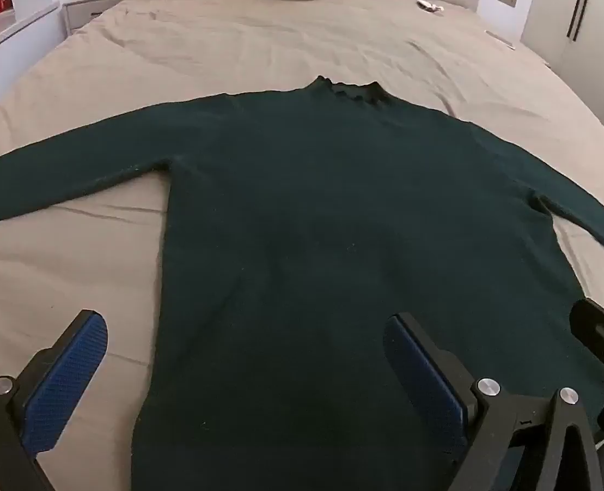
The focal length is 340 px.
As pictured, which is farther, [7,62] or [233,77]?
[7,62]

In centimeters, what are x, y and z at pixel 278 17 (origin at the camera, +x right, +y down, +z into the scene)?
(-4.1, -60.6, 75.0)

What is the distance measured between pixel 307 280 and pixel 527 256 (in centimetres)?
26.4

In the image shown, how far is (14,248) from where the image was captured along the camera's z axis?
9.29 inches

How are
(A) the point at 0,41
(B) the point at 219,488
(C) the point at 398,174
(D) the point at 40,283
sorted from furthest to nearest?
1. (A) the point at 0,41
2. (C) the point at 398,174
3. (D) the point at 40,283
4. (B) the point at 219,488

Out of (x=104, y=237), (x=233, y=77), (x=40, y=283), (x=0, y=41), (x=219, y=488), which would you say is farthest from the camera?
(x=0, y=41)

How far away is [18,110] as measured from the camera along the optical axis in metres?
0.37

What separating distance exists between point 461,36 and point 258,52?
0.92 metres

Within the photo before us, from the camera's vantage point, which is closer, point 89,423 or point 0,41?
point 89,423

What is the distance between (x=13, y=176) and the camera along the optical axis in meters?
0.28

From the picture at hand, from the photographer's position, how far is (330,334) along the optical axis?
0.798ft

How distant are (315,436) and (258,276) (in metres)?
0.13

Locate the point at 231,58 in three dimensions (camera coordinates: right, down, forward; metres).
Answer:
(-0.121, -0.345, 0.543)

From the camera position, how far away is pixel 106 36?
0.59 m

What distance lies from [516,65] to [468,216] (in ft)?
3.45

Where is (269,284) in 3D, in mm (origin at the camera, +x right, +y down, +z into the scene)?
(-25, 31, 261)

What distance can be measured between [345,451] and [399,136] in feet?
1.25

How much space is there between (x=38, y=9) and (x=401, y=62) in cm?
184.1

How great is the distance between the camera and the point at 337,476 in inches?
7.09

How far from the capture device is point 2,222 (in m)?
0.25

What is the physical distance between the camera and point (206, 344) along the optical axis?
0.22m

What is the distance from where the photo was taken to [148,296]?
0.797 ft

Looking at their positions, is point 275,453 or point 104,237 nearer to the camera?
point 275,453
